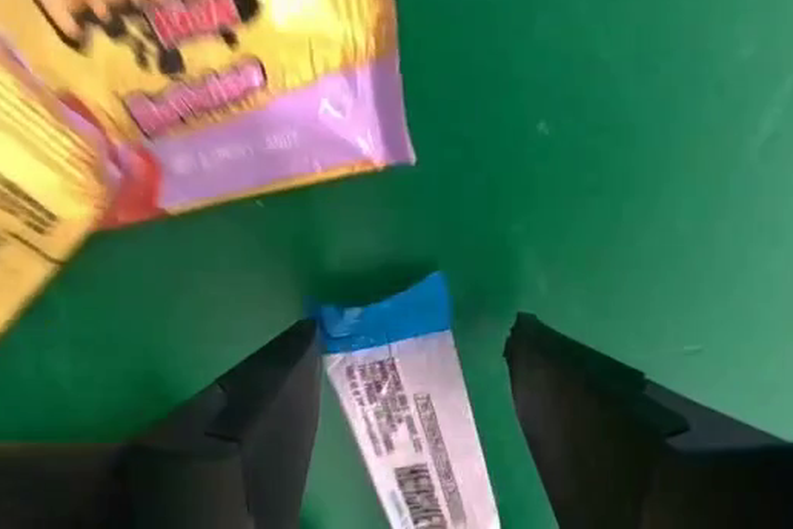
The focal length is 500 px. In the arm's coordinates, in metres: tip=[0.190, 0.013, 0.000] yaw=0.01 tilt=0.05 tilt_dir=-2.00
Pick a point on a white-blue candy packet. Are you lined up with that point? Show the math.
White-blue candy packet: pixel (394, 391)
Spot straight below the gripper: (420, 335)
Error right in the picture ≈ -0.005 m
Error up in the picture ≈ -0.015 m
Picture right, in the arm's axes = (cos(yaw), sin(yaw)) = (cos(0.01), sin(0.01)) = (1.000, 0.010)
Picture up, in the arm's axes = (-sin(yaw), cos(yaw)) = (-0.010, 1.000)
Move = error right * picture right + error up * picture up = -0.005 * (1.000, 0.010) + (-0.015) * (-0.010, 1.000) = (-0.005, -0.015) m
Goal = tip + move = (0.190, 0.013) + (-0.005, -0.015) = (0.185, -0.002) m
Length of the move = sqrt((-0.005)^2 + (-0.015)^2) = 0.016 m
Lined up (within 0.02 m)? 0.016 < 0.02, so yes
